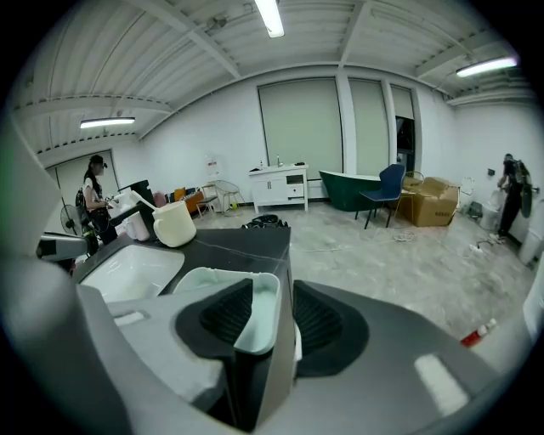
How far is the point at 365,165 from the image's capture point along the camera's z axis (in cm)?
221.1

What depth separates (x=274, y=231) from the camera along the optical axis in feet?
0.936

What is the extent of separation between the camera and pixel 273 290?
147 millimetres

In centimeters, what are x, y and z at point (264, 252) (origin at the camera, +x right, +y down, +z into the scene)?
(-1.5, 6.4, 22.5)

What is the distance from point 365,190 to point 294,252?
1.405 meters

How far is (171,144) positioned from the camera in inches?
101.69

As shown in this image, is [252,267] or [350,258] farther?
[350,258]

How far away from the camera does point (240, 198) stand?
9.393 ft

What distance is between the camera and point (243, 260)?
0.701 ft

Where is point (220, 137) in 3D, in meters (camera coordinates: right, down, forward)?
(-1.125, -1.715, 2.391)

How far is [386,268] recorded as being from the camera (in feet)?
2.885

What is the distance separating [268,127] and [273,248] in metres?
2.786

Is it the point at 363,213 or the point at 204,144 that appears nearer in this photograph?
the point at 363,213

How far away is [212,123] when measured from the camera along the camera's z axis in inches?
90.14

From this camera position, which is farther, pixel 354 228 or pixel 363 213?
pixel 363 213

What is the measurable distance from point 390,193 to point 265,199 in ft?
6.333

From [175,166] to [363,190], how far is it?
13.803 ft
